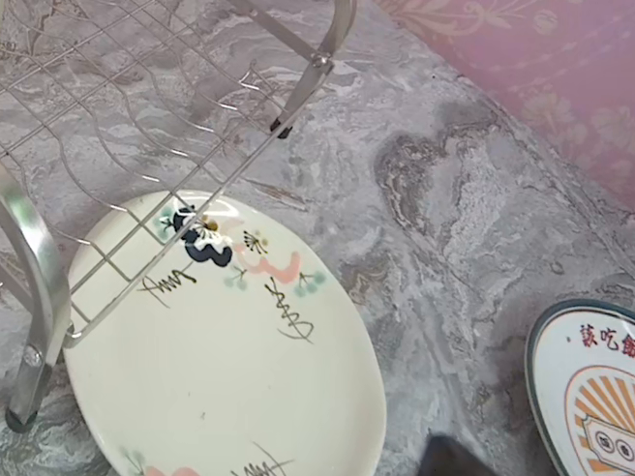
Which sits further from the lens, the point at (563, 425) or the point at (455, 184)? Looking at the point at (455, 184) and the point at (563, 425), the one further back is the point at (455, 184).
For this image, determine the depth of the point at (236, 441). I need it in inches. Measured from the camera, the point at (236, 441) is 15.7in away.
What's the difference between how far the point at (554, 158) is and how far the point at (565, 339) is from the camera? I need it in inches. From the viewpoint, the point at (554, 158) is farther than the point at (565, 339) by approximately 6.5in.
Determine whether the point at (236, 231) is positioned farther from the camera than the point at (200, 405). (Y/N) Y
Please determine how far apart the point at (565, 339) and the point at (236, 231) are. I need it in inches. The distance from the point at (565, 339) to the point at (236, 231) is 9.9in.
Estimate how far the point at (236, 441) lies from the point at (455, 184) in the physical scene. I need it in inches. Going straight from the point at (455, 184) to the point at (236, 441) covers 12.9in.
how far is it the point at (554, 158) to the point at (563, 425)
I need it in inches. The point at (563, 425) lies at a distance from the point at (554, 158) of about 11.3in.
